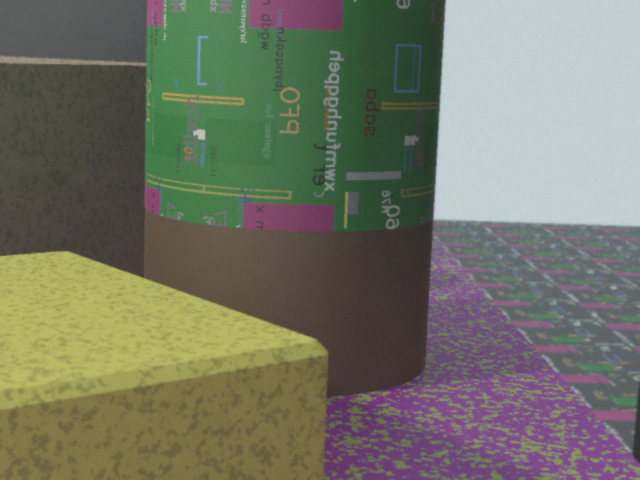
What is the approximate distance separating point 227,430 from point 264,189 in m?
0.092

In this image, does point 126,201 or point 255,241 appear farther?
point 126,201

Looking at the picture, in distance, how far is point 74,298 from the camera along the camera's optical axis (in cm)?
21.5

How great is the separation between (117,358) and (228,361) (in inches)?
0.68

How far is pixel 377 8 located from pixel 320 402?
107 mm

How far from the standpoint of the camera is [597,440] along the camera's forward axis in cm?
24.6

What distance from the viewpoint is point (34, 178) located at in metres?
0.330

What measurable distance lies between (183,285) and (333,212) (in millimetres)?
41

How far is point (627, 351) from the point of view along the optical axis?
2.757 metres

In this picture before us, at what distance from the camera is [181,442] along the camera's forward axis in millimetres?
173

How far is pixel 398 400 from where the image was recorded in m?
0.270

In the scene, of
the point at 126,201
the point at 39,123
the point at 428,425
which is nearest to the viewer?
the point at 428,425

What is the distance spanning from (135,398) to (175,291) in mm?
59

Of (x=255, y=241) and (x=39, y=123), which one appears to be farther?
(x=39, y=123)

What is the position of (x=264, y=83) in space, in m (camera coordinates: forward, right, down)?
(0.257, -0.013, -0.036)

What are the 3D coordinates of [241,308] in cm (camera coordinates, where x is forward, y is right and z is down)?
(26.6, -1.8, 1.6)

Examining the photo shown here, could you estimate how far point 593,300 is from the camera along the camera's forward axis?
3.344 metres

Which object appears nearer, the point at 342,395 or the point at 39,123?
the point at 342,395

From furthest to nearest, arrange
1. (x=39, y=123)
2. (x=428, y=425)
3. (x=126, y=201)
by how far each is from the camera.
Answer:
(x=126, y=201) → (x=39, y=123) → (x=428, y=425)

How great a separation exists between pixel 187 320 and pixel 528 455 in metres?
0.081

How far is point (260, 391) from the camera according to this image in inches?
7.14

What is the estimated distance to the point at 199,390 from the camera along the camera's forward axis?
174mm

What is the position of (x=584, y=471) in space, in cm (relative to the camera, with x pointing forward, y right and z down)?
(22.7, 5.3, 4.7)
